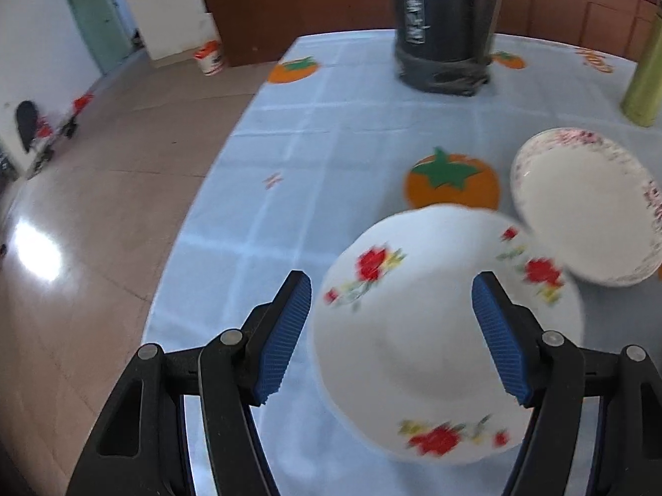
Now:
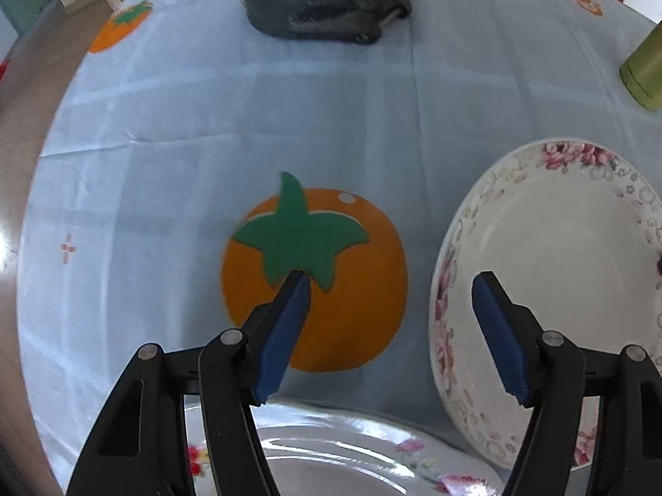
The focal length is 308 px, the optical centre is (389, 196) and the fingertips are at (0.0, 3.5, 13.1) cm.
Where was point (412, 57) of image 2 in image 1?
[493, 102]
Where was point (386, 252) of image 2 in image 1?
[488, 177]
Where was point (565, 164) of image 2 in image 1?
[572, 143]
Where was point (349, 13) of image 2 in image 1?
[460, 79]
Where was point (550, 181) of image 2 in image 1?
[566, 152]
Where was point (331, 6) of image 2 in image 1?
[451, 74]
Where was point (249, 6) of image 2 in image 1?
[406, 70]
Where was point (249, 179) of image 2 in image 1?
[418, 148]
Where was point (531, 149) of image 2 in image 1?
[551, 132]
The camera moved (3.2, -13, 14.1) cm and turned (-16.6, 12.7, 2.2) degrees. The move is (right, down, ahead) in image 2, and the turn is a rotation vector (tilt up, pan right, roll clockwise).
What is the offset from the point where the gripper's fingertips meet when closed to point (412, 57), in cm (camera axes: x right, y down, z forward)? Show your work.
In image 1: (493, 102)
Lens distortion: small
Without the rotation = (493, 102) rotated by (16.6, -12.7, -2.2) degrees = (424, -4)
Shift in y = -4 - 57 = -61 px
Pixels from centre = -4 - 196 = -200 px
Depth = (focal length * move down - pixels from centre * move ahead) / shift = (308 * (-13) - (-200) * 14.1) / (-61) = (-4004 - (-2820)) / (-61) = -1184 / (-61) = 19.4 cm
Right of the camera ≈ 1.5 cm
Down from the camera ≈ -9.5 cm
From the fingertips = (right, down, depth) - fingertips = (1.5, -9.5, 19.4) - (0.0, 3.5, 13.1) = (1.5, -13.0, 6.3) cm
Between the fingers? no
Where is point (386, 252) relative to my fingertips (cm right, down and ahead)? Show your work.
In image 1: (488, 177)
Lens distortion: small
Without the rotation = (488, 177) rotated by (16.6, -12.7, -2.2) degrees = (417, 83)
Shift in y = 83 - 252 = -169 px
Pixels from centre = 83 - 196 = -113 px
Depth = (focal length * move down - pixels from centre * move ahead) / shift = (308 * (-13) - (-113) * 14.1) / (-169) = (-4004 - (-1593.3)) / (-169) = -2410.7 / (-169) = 14.3 cm
Right of the camera = (x - centre x) * depth / focal length = (386 - 389) * 14.3 / 308 = -0.1 cm
Down from the camera = (y - centre y) * depth / focal length = (252 - 196) * 14.3 / 308 = 2.6 cm
From the fingertips = (right, down, depth) - fingertips = (-0.1, 2.6, 14.3) - (0.0, 3.5, 13.1) = (-0.1, -0.9, 1.2) cm
Between the fingers? maybe
